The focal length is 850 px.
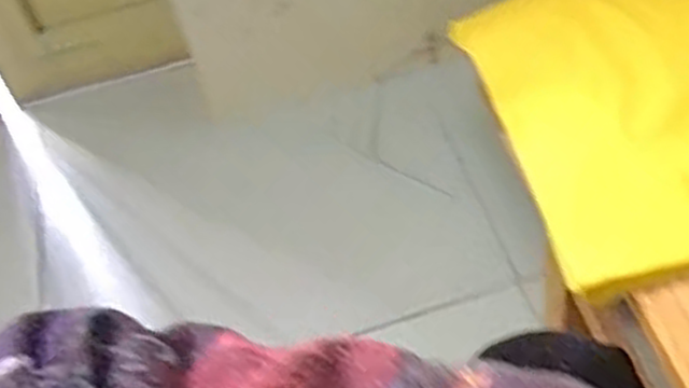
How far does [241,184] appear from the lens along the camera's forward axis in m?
1.389

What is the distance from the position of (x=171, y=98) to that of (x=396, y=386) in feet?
3.558

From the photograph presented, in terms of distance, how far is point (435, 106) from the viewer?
1342mm

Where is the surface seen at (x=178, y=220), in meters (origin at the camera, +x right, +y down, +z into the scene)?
(-0.267, 0.041, 1.409)

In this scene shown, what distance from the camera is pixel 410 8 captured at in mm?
1260

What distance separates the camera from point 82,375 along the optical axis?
0.263 metres

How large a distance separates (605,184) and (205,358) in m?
0.354

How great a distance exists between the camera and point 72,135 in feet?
4.331

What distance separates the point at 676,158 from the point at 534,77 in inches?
4.84

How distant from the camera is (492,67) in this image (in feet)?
2.095

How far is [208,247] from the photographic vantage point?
4.695 feet

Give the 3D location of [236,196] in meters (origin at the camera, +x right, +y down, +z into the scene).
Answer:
(-0.173, 0.003, 1.399)

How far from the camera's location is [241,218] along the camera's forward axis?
1.417m

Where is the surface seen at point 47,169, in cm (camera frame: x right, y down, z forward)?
(-44.8, -3.9, 133.2)

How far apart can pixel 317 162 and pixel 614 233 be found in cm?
87.0

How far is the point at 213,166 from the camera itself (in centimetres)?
137.5

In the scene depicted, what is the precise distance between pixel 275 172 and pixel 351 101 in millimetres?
172
